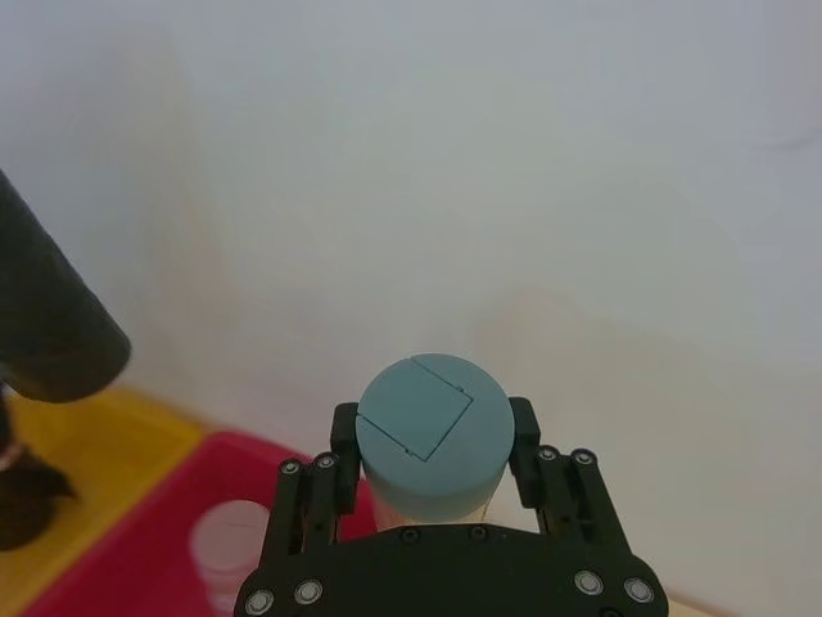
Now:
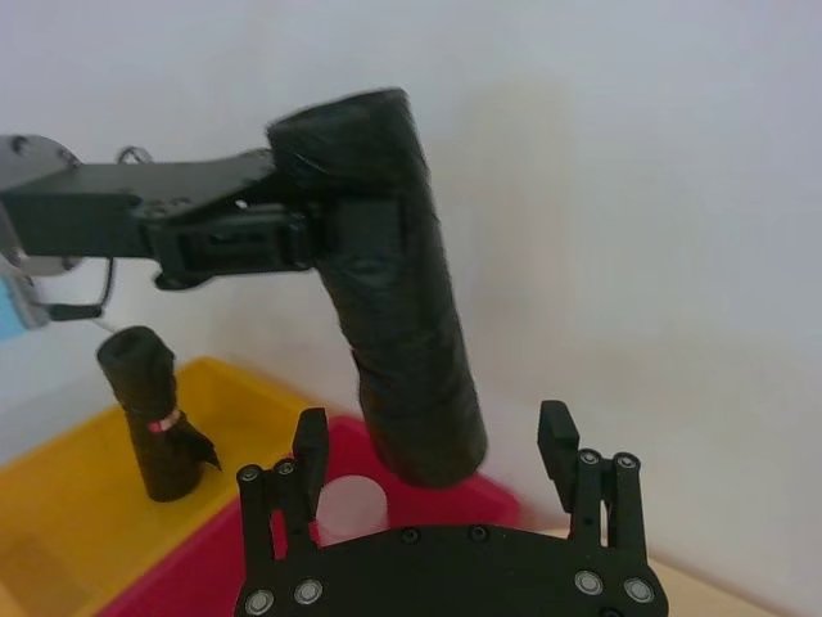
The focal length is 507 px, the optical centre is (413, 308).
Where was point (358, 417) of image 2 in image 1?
[246, 432]
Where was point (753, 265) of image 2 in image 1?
[626, 276]
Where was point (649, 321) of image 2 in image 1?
[533, 330]
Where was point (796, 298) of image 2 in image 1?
[664, 308]
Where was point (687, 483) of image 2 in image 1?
hidden
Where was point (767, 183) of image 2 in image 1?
[638, 198]
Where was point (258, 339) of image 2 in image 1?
hidden
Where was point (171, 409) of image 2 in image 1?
[6, 445]
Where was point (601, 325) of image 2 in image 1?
[488, 334]
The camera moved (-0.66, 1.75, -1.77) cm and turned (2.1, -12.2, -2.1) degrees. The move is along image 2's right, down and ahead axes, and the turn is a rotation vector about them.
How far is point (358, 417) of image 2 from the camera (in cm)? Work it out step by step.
In image 1: (246, 432)
Lens distortion: small
With the camera's turn undone = (246, 432) rotated by (-2.1, 12.2, 2.1) degrees = (354, 442)
Disparity in y = 442 - 417 = 25 px
Pixels from centre = 442 - 308 = 134 px
Depth = (focal length · move down - pixels from centre · move ahead) / disparity = (507 · 1.75 - 134 · (-1.77)) / 25 = (887.25 - (-237.18)) / 25 = 1124.43 / 25 = 45.0 cm
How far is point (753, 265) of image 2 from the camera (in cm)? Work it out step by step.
In image 1: (626, 276)
Lens distortion: small
With the camera's turn undone = (626, 276) rotated by (-2.1, 12.2, 2.1) degrees = (768, 303)
Disparity in y = 303 - 265 = 38 px
Pixels from centre = 303 - 308 = -5 px
Depth = (focal length · move down - pixels from centre · move ahead) / disparity = (507 · 1.75 - (-5) · (-1.77)) / 38 = (887.25 - 8.85) / 38 = 878.4 / 38 = 23.1 cm
